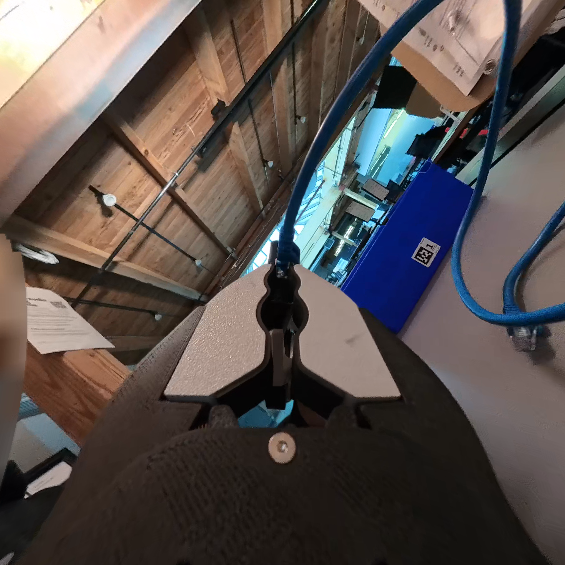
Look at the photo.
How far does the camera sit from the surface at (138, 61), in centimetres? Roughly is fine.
139
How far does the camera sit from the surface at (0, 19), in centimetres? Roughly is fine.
117
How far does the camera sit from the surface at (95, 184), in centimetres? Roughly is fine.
249
